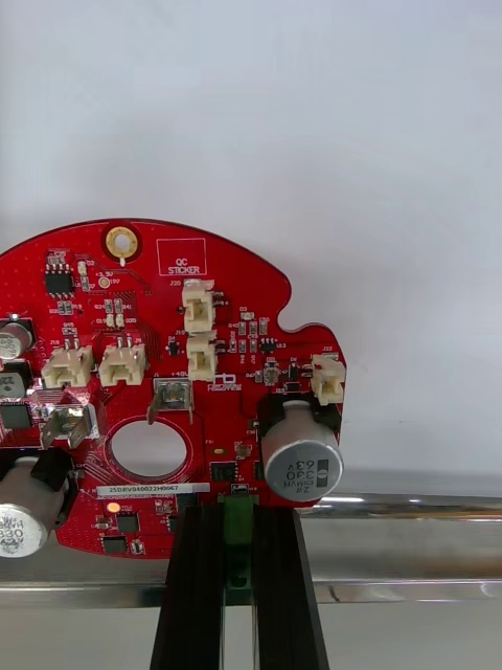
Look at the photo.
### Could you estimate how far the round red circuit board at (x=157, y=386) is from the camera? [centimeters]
I'd say 11.4 centimetres.

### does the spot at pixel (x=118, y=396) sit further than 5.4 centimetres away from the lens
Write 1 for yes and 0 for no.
1

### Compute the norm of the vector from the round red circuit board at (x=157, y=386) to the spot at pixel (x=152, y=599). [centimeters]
Just about 6.9 centimetres.

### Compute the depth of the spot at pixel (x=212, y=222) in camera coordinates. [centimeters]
Roughly 11.2 centimetres from the viewpoint.

